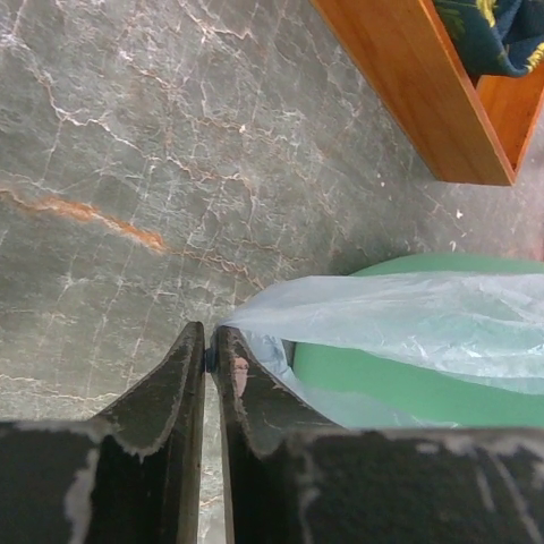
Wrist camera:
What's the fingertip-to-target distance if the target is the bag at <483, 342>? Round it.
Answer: 4in
